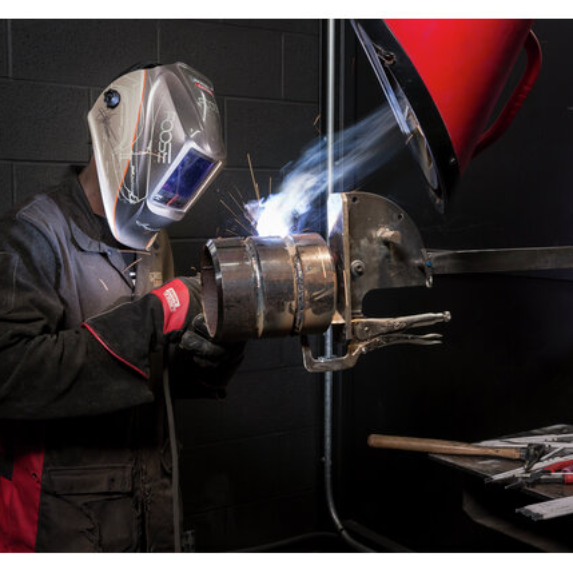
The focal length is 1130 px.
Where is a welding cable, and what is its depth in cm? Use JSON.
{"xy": [174, 461], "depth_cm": 206.0}
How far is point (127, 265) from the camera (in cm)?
218.4
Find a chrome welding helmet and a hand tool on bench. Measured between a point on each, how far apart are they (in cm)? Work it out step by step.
Chrome welding helmet: at (154, 148), depth: about 205.3 cm
Hand tool on bench: at (456, 448), depth: about 192.4 cm
Offset in the image plane: about 74.1 cm
Depth offset = 205.3 - 192.4 = 12.9 cm
Total distance = sqrt(offset in the image plane^2 + depth offset^2) = sqrt(74.1^2 + 12.9^2) = 75.2 cm
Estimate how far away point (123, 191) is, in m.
2.074
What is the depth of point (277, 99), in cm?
285.4
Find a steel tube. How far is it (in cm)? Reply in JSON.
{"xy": [513, 259], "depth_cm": 170.2}
